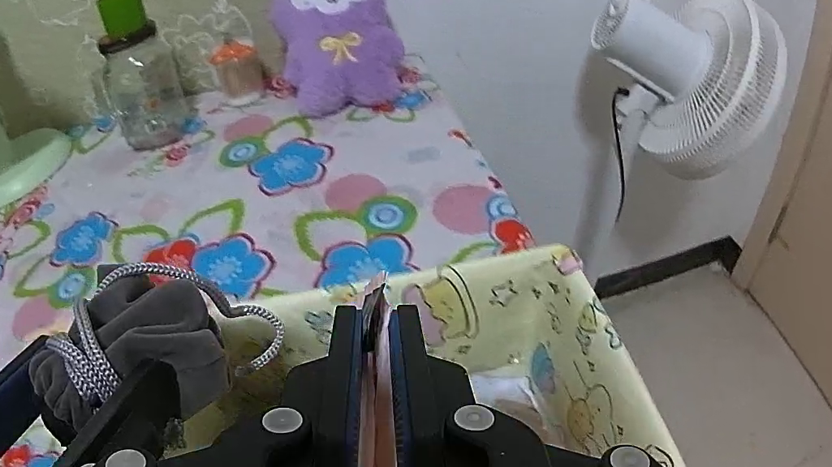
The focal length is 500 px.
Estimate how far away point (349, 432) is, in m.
0.077
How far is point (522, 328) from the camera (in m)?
0.242
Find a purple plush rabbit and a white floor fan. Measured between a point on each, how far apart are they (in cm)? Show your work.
Purple plush rabbit: at (329, 0), depth ≈ 53.1 cm
White floor fan: at (708, 70), depth ≈ 53.6 cm
Gap in the image plane ≈ 49.2 cm
Depth gap = 53.6 - 53.1 = 0.5 cm
Straight-line distance = √(gap in the image plane² + depth gap²) = √(49.2² + 0.5²) = 49.2 cm
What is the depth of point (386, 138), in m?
0.504
